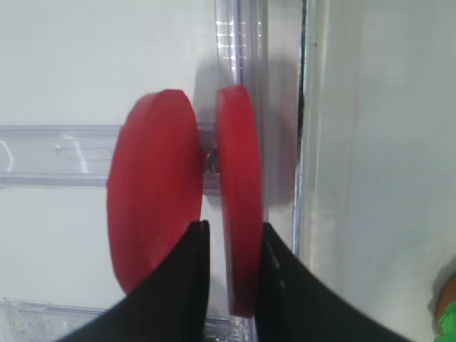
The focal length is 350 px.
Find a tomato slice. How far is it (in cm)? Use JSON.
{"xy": [239, 157], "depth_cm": 9.2}
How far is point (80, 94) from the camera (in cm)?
17.5
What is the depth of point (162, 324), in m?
0.063
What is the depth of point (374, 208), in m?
0.175
